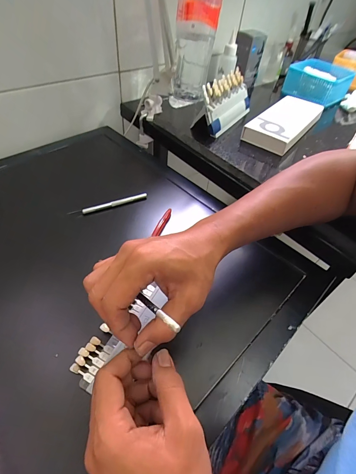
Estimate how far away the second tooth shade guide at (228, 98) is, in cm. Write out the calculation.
Opposite edges: (238, 67), (215, 138)
Real span across the view ≈ 15.7 cm
Span in pixels = √((238 − 215)² + (138 − 67)²) = 75 px
Focal length ≈ 260 px
Distance from the camera = focal length × real span / span in pixels = 260 × 15.7 / 75 = 54.4 cm
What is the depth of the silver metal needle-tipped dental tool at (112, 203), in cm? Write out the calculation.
Opposite edges: (68, 214), (147, 194)
Real span across the view ≈ 14.3 cm
Span in pixels = √((147 − 68)² + (214 − 194)²) = 81 px
Distance from the camera = focal length × real span / span in pixels = 260 × 14.3 / 81 = 45.9 cm
